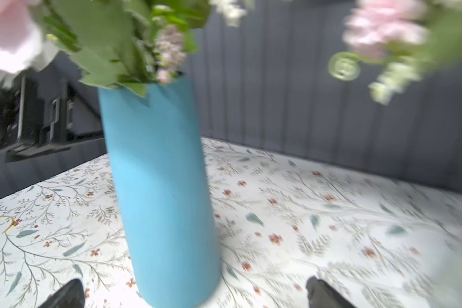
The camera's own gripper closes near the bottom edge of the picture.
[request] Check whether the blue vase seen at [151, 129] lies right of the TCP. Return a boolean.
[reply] false
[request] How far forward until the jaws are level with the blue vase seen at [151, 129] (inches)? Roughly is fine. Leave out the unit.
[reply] 4
